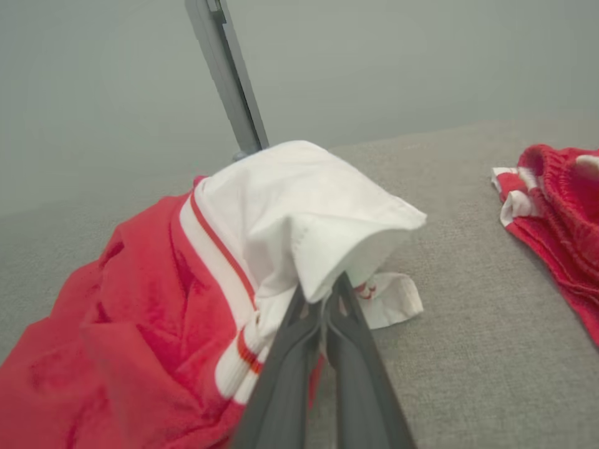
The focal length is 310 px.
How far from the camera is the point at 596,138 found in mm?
273

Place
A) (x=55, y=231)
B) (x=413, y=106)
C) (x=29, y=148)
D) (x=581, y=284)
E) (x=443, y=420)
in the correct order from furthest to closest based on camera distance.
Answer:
1. (x=29, y=148)
2. (x=413, y=106)
3. (x=55, y=231)
4. (x=581, y=284)
5. (x=443, y=420)

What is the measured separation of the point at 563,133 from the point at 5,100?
95.3 cm

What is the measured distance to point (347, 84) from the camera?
61.2 centimetres

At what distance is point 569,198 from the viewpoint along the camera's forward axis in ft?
0.544

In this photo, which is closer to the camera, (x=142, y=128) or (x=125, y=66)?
(x=125, y=66)

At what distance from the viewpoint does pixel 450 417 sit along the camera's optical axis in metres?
0.122

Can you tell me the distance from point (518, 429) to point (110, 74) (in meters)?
0.777

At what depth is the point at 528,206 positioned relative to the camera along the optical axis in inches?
7.41

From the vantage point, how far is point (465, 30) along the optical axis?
1.785 feet

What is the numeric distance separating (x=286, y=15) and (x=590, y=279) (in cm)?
58.2

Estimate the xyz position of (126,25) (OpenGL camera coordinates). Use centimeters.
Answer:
(-30.3, 34.7, -57.2)

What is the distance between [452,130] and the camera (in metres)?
0.338

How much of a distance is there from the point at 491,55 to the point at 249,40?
1.446ft

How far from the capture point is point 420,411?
126 millimetres

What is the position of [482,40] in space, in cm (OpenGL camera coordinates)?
(32.5, 32.8, -55.1)

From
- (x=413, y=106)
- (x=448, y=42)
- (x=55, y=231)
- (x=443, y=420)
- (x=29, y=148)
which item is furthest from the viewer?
(x=29, y=148)

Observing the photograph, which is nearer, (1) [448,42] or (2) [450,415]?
(2) [450,415]

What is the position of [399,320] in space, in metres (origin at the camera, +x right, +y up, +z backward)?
(0.052, -0.051, -0.158)

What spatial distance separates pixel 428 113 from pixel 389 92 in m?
0.096

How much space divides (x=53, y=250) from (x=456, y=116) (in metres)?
0.697

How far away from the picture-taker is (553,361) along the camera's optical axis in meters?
0.130

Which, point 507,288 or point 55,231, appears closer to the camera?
point 507,288
